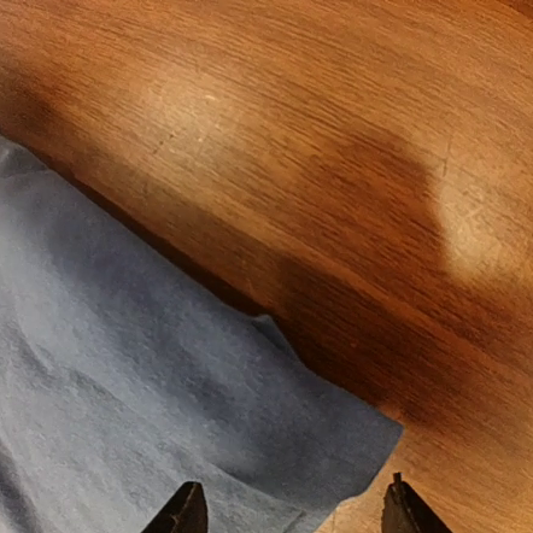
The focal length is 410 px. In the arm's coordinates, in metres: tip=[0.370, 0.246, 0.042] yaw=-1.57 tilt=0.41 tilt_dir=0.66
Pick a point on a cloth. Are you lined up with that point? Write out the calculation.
Cloth: at (82, 433)
Going straight down, the gripper lands at: (294, 506)
Offset right in the image: about -0.073 m
Offset up in the image: about 0.006 m
Image right, in the arm's axes = (cos(yaw), sin(yaw)) = (cos(-1.57), sin(-1.57)) = (0.001, -1.000)
Image up, in the arm's axes = (-sin(yaw), cos(yaw)) = (1.000, 0.001)
Move = offset right * image right + offset up * image up = -0.073 * (0.001, -1.000) + 0.006 * (1.000, 0.001) = (0.006, 0.073) m
Goal = tip + move = (0.370, 0.246) + (0.006, 0.073) = (0.376, 0.319) m
Length of the move = sqrt(0.006^2 + 0.073^2) = 0.073 m
Lined up (within 0.02 m)? 0.073 >= 0.02, so no
